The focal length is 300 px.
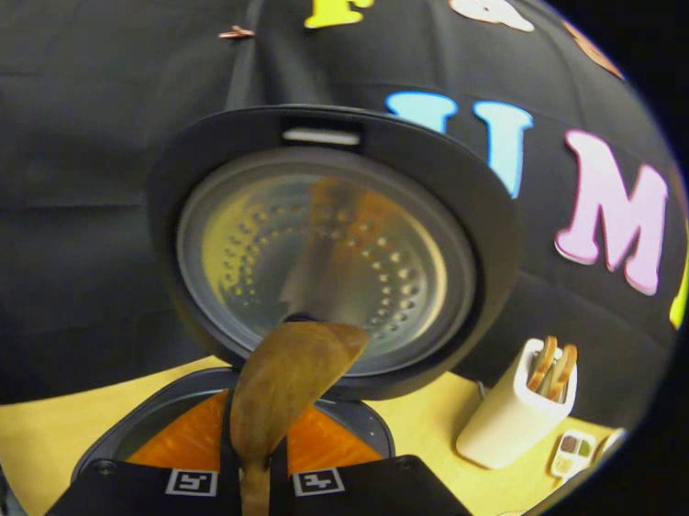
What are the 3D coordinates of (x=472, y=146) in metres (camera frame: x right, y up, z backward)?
(0.313, 0.278, -0.590)

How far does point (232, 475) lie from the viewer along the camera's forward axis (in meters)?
0.061

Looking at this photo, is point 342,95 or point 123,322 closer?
point 342,95

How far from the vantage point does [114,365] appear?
0.669m

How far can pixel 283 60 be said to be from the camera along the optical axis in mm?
557

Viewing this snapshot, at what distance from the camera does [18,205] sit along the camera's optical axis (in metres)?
0.369

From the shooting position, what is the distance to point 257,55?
22.33 inches

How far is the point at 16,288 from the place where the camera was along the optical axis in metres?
0.392

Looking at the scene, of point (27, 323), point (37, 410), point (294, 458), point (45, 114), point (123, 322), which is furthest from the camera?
point (123, 322)

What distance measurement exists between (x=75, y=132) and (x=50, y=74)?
0.705 ft

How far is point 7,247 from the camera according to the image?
359 millimetres

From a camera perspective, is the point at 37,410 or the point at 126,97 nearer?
the point at 37,410

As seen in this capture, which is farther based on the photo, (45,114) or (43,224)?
(43,224)

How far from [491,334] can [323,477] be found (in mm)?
757

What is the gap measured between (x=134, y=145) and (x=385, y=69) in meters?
0.673

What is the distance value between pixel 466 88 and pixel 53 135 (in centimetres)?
100.9

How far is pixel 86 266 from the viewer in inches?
21.95

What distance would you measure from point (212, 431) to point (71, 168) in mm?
792

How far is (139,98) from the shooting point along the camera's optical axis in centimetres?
52.4

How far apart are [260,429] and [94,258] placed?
791mm

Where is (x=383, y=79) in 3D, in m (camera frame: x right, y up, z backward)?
(0.129, 0.455, -0.564)

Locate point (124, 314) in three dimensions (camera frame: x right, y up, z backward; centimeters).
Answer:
(-62.5, -19.5, -66.9)

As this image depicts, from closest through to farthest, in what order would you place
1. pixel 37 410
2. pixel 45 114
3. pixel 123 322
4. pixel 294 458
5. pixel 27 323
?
pixel 294 458, pixel 37 410, pixel 45 114, pixel 27 323, pixel 123 322
